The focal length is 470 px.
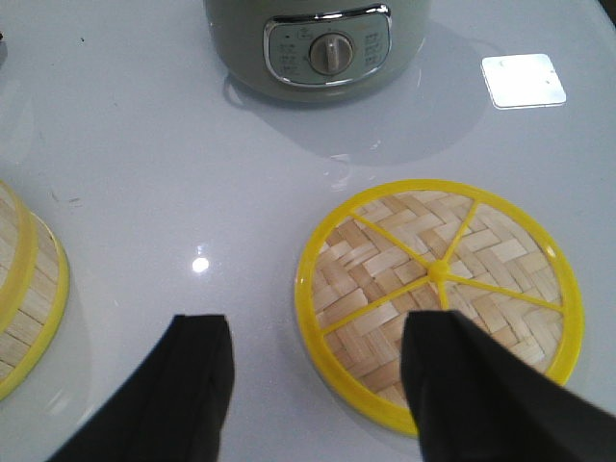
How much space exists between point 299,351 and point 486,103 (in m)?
0.34

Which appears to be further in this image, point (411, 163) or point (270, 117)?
point (270, 117)

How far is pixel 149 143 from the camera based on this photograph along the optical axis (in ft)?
1.69

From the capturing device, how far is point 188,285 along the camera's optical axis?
417 millimetres

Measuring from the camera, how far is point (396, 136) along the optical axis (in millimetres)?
501

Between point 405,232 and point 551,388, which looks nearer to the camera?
point 551,388

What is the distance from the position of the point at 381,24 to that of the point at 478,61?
6.99 inches

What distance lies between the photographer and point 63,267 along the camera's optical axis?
418 millimetres

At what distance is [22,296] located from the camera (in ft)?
1.17

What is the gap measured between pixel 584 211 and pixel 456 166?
0.392ft

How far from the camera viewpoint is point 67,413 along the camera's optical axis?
1.189 ft

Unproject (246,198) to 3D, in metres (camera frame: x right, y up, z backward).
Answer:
(-0.057, 0.021, -0.466)

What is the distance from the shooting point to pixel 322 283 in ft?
1.26

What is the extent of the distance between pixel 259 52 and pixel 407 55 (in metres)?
0.16

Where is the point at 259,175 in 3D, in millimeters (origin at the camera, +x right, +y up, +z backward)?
(-46, 45, -481)

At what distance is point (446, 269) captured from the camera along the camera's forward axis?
0.36 metres

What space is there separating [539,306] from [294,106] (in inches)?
12.65

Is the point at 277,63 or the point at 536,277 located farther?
the point at 277,63

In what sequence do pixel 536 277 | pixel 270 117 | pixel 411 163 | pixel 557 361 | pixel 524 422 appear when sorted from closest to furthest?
pixel 524 422 < pixel 557 361 < pixel 536 277 < pixel 411 163 < pixel 270 117

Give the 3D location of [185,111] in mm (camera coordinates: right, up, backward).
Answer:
(-136, 123, -540)

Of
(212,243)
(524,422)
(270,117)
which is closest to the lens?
(524,422)

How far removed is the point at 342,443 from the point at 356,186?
232mm

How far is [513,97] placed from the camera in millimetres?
520
